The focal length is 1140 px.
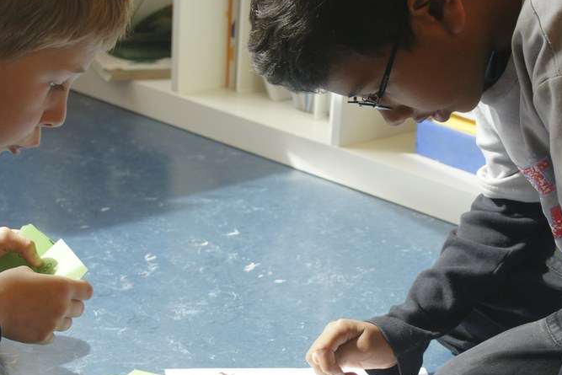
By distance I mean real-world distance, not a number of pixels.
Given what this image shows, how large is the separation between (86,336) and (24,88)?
41cm

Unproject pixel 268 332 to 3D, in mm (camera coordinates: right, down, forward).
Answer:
(-15, 174, 1363)

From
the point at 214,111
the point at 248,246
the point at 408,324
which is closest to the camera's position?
the point at 408,324

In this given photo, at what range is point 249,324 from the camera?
4.54ft

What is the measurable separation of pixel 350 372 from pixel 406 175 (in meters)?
0.61

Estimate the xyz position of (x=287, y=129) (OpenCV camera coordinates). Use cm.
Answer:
(1, -10, 196)

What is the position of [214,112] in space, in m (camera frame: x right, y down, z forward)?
(-0.12, -0.14, 2.06)

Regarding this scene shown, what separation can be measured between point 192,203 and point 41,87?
2.44ft

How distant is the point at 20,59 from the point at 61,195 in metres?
0.77

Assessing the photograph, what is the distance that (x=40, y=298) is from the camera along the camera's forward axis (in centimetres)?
108

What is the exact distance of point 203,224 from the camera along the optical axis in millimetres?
1674

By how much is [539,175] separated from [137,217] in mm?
793

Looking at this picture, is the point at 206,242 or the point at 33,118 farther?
the point at 206,242

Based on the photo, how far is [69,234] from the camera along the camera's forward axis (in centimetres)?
160

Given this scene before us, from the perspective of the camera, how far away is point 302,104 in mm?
2087

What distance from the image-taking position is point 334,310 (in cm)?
143

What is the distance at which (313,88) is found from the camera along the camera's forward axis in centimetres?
104

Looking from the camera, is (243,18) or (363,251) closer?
(363,251)

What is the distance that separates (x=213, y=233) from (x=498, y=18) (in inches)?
28.3

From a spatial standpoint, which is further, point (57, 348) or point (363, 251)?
point (363, 251)

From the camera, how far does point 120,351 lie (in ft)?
4.26

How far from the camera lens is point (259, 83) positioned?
220cm

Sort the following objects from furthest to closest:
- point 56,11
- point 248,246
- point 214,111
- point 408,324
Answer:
point 214,111 → point 248,246 → point 408,324 → point 56,11
